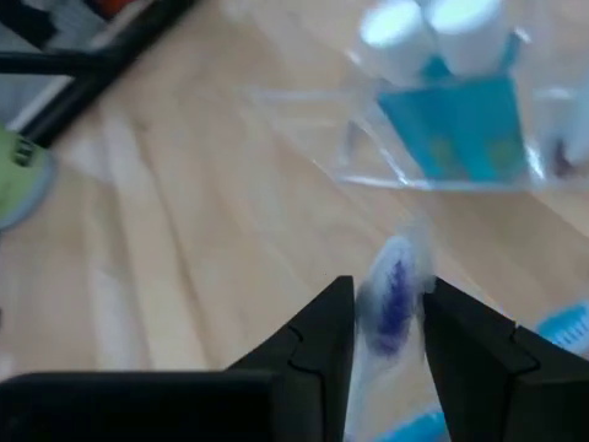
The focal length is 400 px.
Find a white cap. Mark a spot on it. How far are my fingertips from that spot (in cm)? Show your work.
Where the fingertips would meet: pixel (387, 291), depth: about 10.9 cm
White cap: pixel (466, 22), depth: about 12.8 cm
Forward = object depth - fingertip depth = 12.8 - 10.9 = 1.9 cm
Right of the fingertips: about 2.8 cm
Down from the fingertips: about -8.4 cm
Distance = sqrt(forward^2 + right^2 + down^2) = sqrt(1.9^2 + 2.8^2 + (-8.4)^2) = 9.1 cm
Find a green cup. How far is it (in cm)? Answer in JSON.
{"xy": [4, 167], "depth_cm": 41.9}
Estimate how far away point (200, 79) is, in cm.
39.6
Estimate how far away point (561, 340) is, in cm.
14.9
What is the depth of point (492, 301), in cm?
17.2
